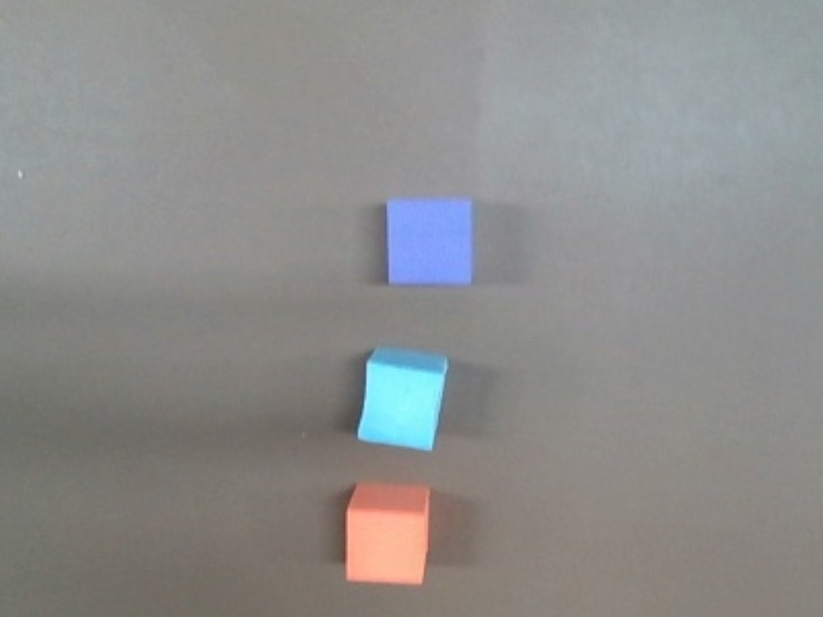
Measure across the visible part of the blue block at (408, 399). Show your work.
True span ≈ 6.0 cm
Opposite edges: (364, 392), (441, 404)
Apparent span = sqrt((441 - 364)^2 + (404 - 392)^2) = 78 px
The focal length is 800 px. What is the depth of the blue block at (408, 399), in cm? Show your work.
Distance from the camera = focal length * true span / apparent span = 800 * 6.0 / 78 = 61.5 cm
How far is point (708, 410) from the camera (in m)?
0.646
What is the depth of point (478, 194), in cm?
61.7
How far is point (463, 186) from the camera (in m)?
0.616
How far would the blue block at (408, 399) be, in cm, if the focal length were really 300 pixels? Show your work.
Distance from the camera = focal length * true span / apparent span = 300 * 6.0 / 78 = 23.1 cm
